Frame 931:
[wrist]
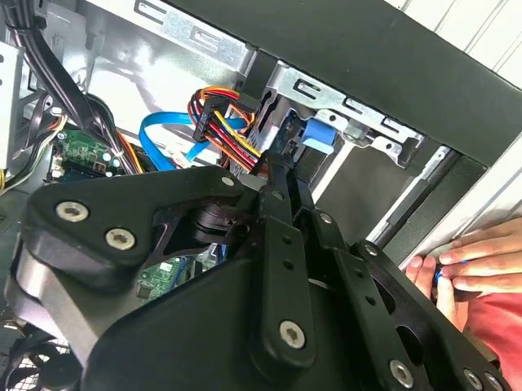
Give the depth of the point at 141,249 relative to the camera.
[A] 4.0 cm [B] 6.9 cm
B

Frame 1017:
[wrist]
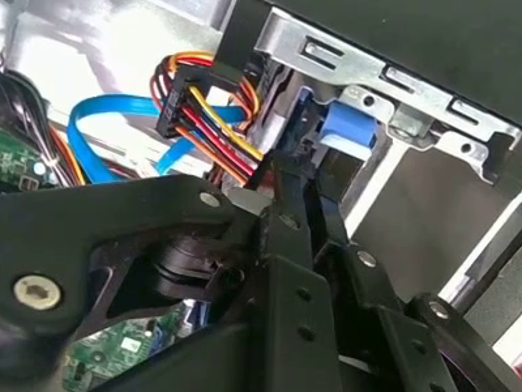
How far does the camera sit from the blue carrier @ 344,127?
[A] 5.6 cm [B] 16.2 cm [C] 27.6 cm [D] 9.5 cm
B

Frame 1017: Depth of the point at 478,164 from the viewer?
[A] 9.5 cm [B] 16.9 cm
B

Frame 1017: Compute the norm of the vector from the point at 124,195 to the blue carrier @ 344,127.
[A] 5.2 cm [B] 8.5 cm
B

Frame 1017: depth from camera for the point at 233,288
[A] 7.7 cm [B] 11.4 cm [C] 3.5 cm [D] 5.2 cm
B

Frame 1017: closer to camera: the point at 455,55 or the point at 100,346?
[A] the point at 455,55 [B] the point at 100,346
A

